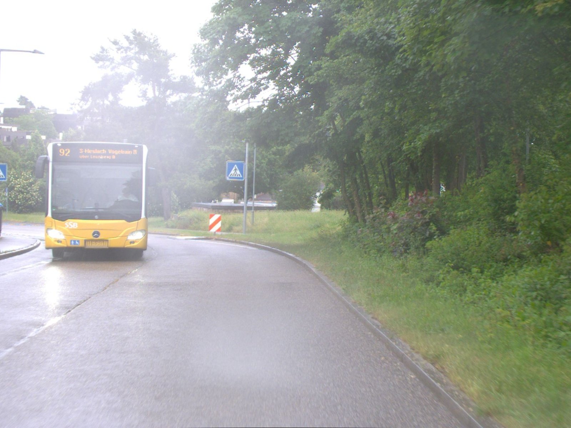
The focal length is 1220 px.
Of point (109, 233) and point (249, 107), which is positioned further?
point (249, 107)

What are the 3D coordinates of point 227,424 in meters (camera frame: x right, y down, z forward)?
(-0.39, 1.41, 8.20)

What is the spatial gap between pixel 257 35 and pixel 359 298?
20.5 metres

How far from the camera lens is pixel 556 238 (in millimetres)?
18098

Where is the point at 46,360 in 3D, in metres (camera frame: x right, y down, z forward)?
(-2.19, 1.33, 11.18)

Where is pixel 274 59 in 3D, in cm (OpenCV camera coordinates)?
(-33, -463, 3691)

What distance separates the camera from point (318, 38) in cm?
3466

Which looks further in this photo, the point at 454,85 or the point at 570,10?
the point at 454,85

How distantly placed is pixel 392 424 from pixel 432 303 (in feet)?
24.6

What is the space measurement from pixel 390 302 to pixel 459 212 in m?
14.1

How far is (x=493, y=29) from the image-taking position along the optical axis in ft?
43.2

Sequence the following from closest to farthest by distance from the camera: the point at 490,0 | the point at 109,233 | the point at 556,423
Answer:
1. the point at 556,423
2. the point at 490,0
3. the point at 109,233

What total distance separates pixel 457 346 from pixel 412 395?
5.82 ft

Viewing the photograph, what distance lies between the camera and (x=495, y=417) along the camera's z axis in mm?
7870

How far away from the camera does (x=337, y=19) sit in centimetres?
3430

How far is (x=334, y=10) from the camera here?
33.9 m

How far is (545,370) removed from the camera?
31.4ft

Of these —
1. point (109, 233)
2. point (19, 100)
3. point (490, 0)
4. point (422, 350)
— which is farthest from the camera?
point (19, 100)

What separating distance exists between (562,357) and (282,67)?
87.0 feet

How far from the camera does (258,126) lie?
34.8 meters

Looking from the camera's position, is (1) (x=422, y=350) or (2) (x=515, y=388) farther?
(1) (x=422, y=350)

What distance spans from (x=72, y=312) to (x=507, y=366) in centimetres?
770

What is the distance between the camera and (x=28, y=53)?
57578 mm
